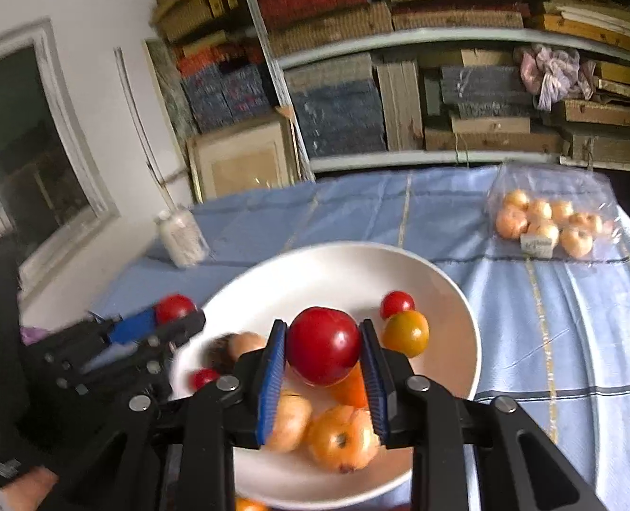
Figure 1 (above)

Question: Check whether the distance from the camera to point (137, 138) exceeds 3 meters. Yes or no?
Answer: No

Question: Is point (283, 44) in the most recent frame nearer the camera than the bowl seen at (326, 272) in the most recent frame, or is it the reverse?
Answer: The bowl seen at (326, 272) in the most recent frame

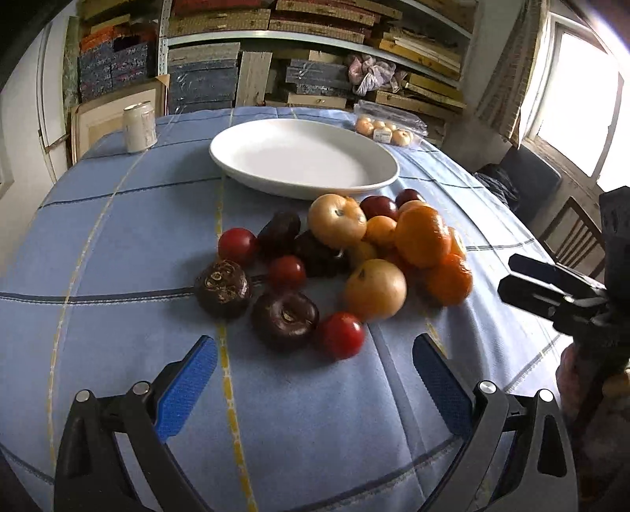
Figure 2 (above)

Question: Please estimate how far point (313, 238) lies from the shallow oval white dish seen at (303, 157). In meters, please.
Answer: 0.205 meters

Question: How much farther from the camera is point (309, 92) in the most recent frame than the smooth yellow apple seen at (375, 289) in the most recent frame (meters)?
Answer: 0.959 meters

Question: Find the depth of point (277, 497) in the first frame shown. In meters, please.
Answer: 0.127 meters

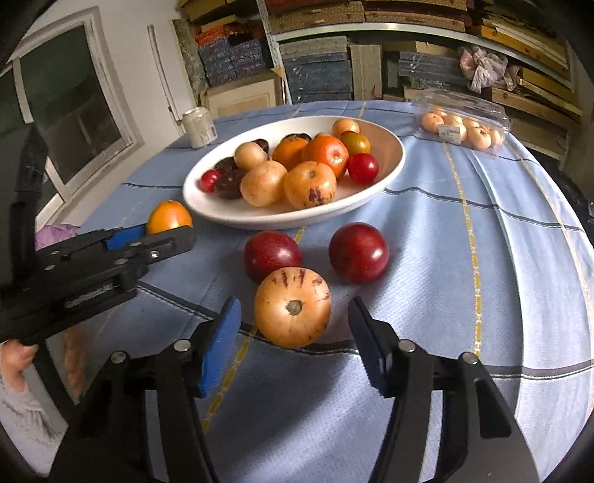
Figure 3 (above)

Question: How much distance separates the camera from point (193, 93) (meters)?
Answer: 1.272 meters

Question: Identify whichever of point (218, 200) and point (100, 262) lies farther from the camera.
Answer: Point (218, 200)

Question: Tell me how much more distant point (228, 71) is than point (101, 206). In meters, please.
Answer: 0.855 meters

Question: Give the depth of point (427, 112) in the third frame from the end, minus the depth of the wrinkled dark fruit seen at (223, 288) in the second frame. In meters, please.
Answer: 0.971 meters

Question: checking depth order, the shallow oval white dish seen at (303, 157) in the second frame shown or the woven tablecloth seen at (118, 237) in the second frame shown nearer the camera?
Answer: The woven tablecloth

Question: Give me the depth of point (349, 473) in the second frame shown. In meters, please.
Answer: 0.102 meters

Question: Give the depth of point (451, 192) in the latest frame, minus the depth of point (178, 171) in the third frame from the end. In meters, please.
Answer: -1.265 meters

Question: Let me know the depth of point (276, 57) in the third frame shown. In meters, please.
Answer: 1.020 meters

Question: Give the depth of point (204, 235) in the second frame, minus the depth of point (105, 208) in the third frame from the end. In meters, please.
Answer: -0.969 meters

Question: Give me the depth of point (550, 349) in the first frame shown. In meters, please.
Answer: 0.176 meters

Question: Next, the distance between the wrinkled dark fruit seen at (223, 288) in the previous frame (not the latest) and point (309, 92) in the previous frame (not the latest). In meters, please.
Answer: 1.388 meters

